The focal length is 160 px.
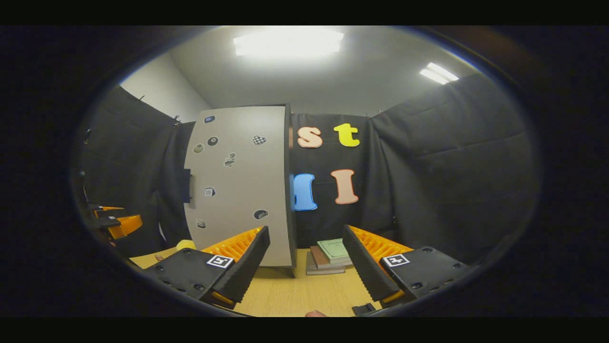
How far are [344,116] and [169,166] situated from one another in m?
1.346

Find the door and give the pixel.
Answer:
(240, 186)

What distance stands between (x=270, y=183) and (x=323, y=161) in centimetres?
63.6

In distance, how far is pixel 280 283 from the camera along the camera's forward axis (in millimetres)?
492

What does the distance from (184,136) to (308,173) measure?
907 mm

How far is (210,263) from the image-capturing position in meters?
0.072

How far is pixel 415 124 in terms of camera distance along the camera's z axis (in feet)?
2.172

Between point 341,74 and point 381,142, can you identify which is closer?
point 381,142

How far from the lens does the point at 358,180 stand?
98.1cm

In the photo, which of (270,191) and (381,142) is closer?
(270,191)

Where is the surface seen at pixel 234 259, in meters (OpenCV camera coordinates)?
(-0.043, 0.053, 0.083)

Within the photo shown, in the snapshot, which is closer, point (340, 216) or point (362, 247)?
point (362, 247)

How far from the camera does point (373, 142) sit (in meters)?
1.008

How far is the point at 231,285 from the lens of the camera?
0.211ft

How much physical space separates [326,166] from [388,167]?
411 mm

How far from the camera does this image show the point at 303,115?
1055 millimetres

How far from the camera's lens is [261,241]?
131 millimetres

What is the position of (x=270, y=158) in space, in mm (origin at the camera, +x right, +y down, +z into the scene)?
(-92, -95, 454)
